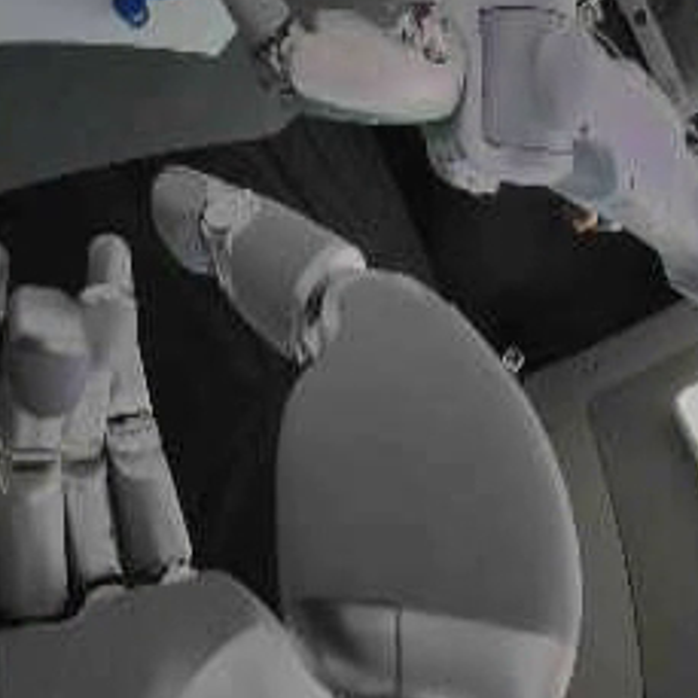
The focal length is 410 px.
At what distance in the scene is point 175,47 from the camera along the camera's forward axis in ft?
1.00

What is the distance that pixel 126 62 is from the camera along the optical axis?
27.4cm

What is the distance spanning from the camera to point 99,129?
0.33m

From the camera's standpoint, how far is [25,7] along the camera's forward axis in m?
0.15

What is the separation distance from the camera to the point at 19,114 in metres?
0.21

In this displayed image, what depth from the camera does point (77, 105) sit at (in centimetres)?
26.8

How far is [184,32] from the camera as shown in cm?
29.3

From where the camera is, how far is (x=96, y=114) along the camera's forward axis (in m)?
0.30

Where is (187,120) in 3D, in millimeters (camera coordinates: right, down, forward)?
(-199, -246, 479)

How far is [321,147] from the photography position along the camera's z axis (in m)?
2.12
